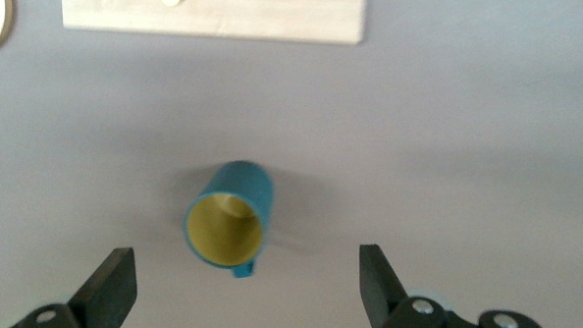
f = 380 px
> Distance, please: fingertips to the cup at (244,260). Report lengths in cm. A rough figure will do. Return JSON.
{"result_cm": 23}
